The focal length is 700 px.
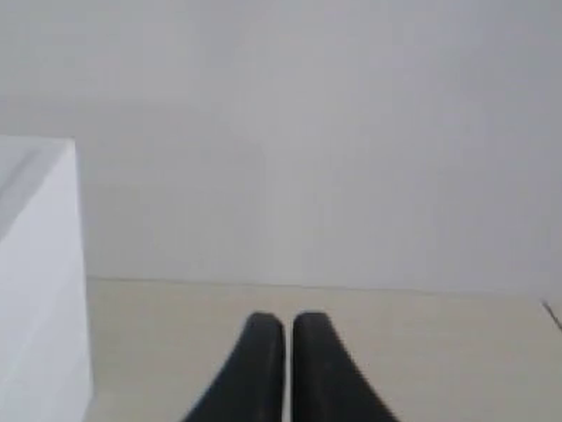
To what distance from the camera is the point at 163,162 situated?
2.462 feet

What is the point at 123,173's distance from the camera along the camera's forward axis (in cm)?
75.7

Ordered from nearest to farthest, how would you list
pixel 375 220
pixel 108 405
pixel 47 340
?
pixel 47 340
pixel 108 405
pixel 375 220

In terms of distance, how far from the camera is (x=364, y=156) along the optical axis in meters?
0.75

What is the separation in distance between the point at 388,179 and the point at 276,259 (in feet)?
0.53

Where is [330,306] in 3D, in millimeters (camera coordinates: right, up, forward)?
(57, -110, 807)

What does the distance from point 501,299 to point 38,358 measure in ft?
1.86

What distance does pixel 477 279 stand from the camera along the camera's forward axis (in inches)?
32.43

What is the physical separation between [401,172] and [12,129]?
41.3 centimetres

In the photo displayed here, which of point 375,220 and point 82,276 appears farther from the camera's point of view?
point 375,220

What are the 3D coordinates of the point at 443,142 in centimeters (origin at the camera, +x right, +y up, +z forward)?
(17.4, 7.4, 74.0)

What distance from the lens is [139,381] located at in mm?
669

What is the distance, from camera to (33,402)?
463 millimetres

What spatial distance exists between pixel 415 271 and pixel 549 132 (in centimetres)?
21.7

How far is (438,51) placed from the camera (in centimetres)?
69.4

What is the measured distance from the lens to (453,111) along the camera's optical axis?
0.72 m

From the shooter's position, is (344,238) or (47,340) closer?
(47,340)

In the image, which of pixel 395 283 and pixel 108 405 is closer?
pixel 108 405

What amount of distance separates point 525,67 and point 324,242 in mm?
288

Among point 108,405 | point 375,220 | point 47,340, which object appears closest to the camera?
point 47,340

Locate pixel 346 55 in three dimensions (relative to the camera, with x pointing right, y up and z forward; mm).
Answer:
(66, 157, 696)

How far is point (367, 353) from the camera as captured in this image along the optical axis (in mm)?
730

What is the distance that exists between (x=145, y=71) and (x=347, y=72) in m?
0.20
